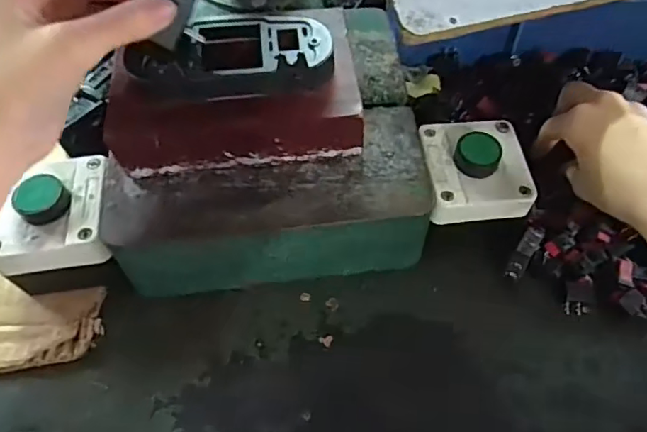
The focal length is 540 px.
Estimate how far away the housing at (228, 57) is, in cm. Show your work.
Edge pixels: (123, 63), (333, 52)
True size: about 12.2 cm
Size in the image = sqrt((333 - 123)^2 + (63 - 52)^2) = 210 px
Depth = focal length * true size / size in the image = 540 * 12.2 / 210 = 31.4 cm
